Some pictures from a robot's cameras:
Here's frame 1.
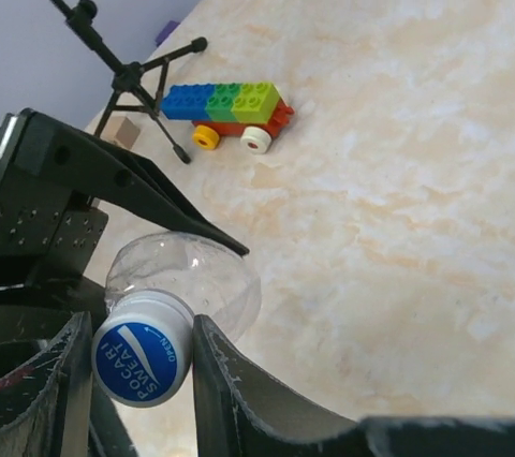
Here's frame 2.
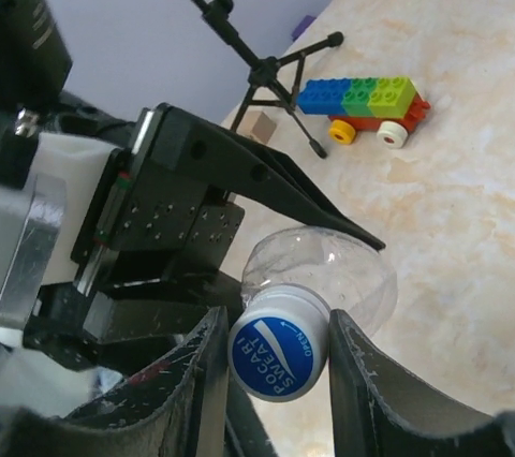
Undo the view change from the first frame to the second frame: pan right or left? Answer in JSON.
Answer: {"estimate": "right"}
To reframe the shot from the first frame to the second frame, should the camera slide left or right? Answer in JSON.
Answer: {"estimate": "left"}
